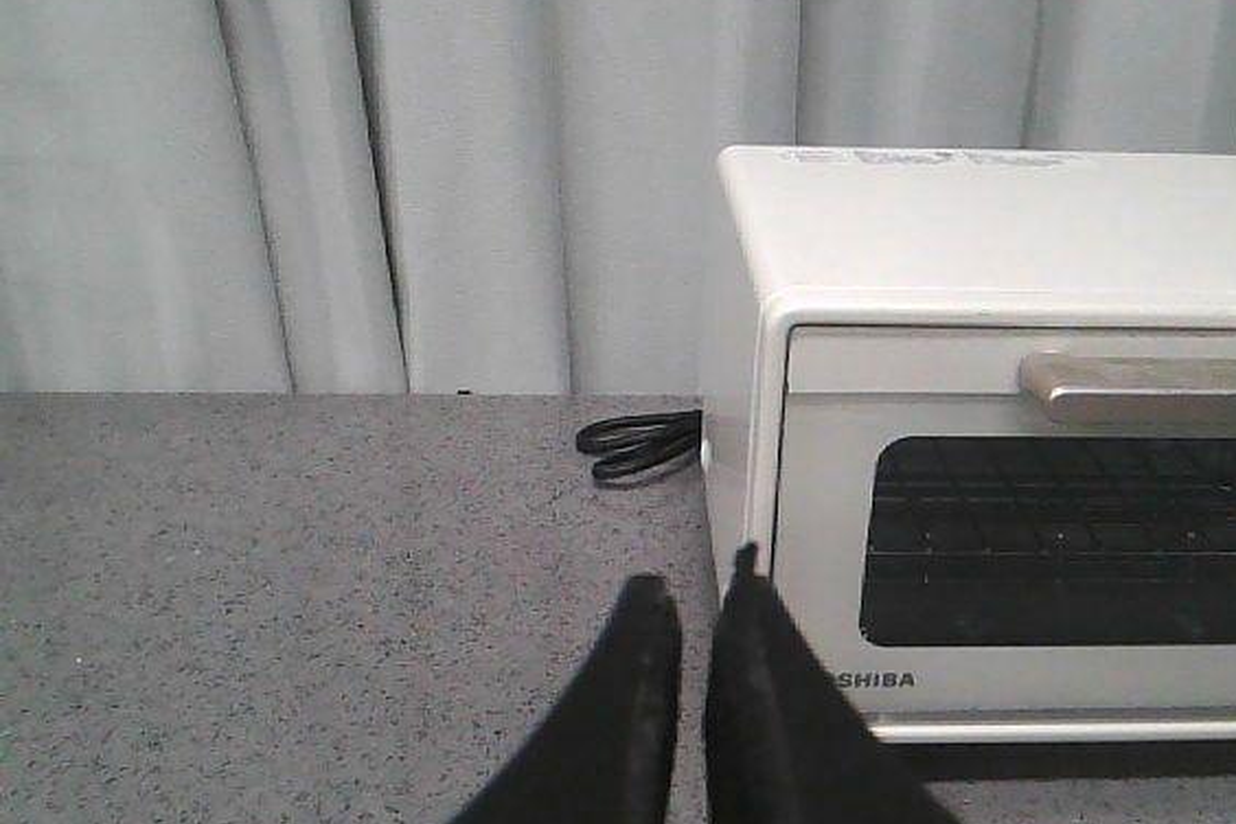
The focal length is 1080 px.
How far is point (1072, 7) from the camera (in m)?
0.66
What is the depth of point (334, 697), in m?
0.45
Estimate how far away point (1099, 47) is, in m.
0.66
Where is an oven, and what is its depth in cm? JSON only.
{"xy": [1118, 538], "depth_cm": 38.0}
